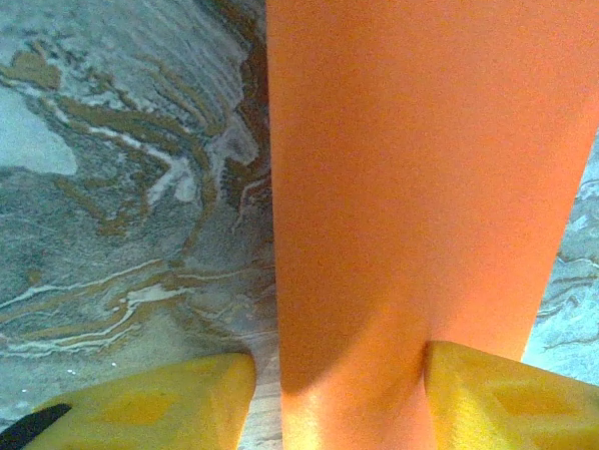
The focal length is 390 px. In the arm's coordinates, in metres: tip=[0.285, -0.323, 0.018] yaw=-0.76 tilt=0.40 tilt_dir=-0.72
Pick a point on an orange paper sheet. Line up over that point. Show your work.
Orange paper sheet: pixel (437, 102)
Spot straight below the gripper: (331, 364)
Error right in the image ≈ 0.022 m
Error up in the image ≈ 0.060 m
Image right, in the arm's axes = (cos(yaw), sin(yaw)) = (cos(-0.76), sin(-0.76)) = (0.725, -0.689)
Image up, in the arm's axes = (-sin(yaw), cos(yaw)) = (0.689, 0.725)
Move = error right · image right + error up · image up = 0.022 · (0.725, -0.689) + 0.060 · (0.689, 0.725) = (0.057, 0.028) m
Target = tip + move = (0.285, -0.323) + (0.057, 0.028) = (0.342, -0.295) m
Length of the move = √(0.057² + 0.028²) = 0.064 m
Lined up to begin with (within 0.02 m)? 0.064 ≥ 0.02, so no
